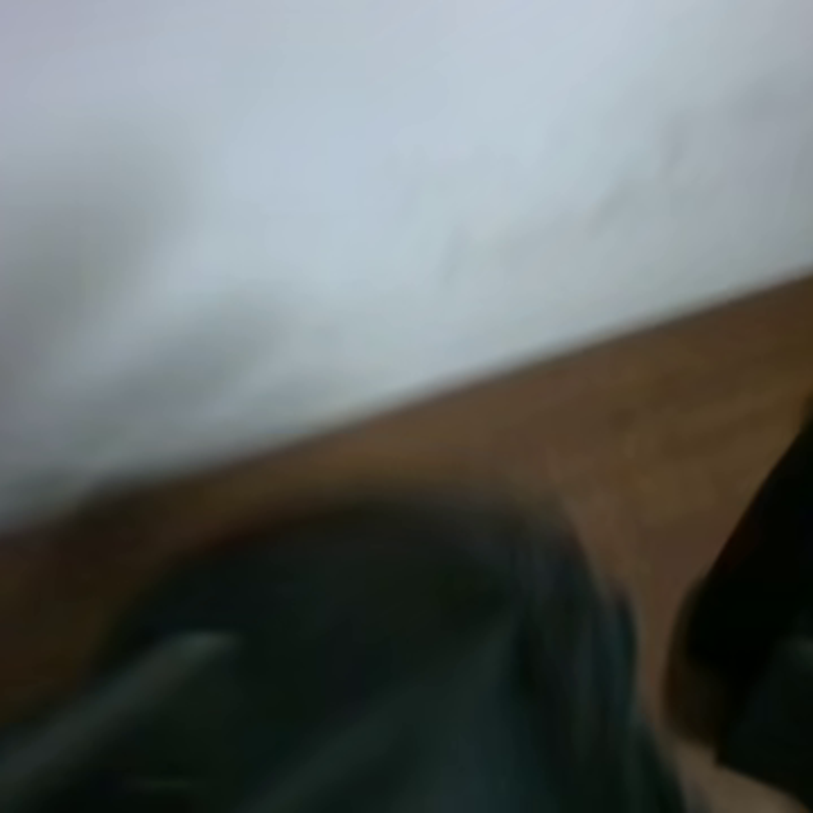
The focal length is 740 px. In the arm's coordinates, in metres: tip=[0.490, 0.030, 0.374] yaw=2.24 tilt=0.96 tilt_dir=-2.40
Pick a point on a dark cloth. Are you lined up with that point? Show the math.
Dark cloth: pixel (398, 656)
Where the gripper would land, going straight down: (568, 797)
Offset right in the image ≈ -0.097 m
Offset up in the image ≈ 0.072 m
Image right, in the arm's axes = (cos(yaw), sin(yaw)) = (cos(2.24), sin(2.24)) = (-0.620, 0.784)
Image up, in the arm's axes = (-sin(yaw), cos(yaw)) = (-0.784, -0.620)
Move = offset right · image right + offset up · image up = -0.097 · (-0.620, 0.784) + 0.072 · (-0.784, -0.620) = (0.004, -0.121) m
New position = tip + move = (0.490, 0.030) + (0.004, -0.121) = (0.494, -0.091) m
Length of the move = √(0.004² + (-0.121)²) = 0.121 m
Lined up (within 0.02 m)? 0.121 ≥ 0.02, so no
